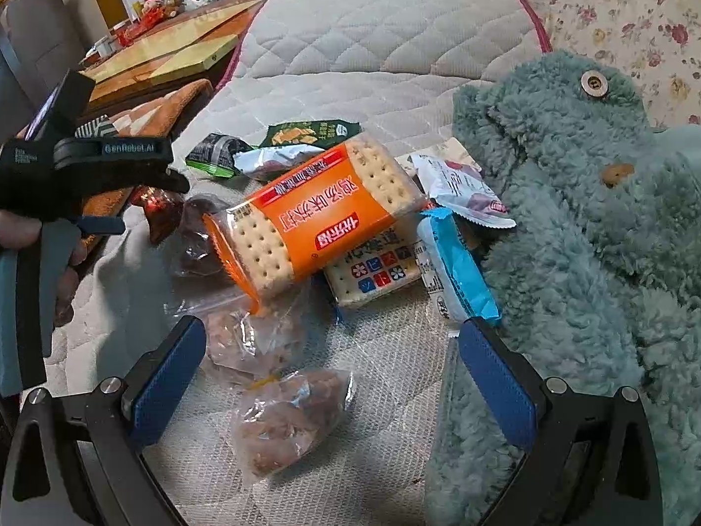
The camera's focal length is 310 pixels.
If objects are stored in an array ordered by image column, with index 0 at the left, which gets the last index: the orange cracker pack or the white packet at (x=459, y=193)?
the white packet
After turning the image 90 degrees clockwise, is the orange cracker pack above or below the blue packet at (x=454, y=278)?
above
